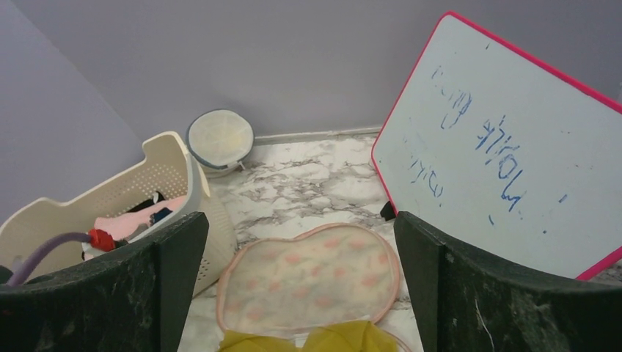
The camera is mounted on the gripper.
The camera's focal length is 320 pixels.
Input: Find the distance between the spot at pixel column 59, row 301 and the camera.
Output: I'd estimate 6.2 centimetres.
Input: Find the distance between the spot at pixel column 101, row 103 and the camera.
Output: I'd estimate 88.9 centimetres.
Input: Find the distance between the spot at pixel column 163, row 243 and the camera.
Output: I'd estimate 10.5 centimetres.
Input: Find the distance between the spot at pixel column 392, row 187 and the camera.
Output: I'd estimate 57.3 centimetres.
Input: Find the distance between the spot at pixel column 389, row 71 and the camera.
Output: I'd estimate 65.4 centimetres.
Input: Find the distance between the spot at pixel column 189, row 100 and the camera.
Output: I'd estimate 83.2 centimetres.
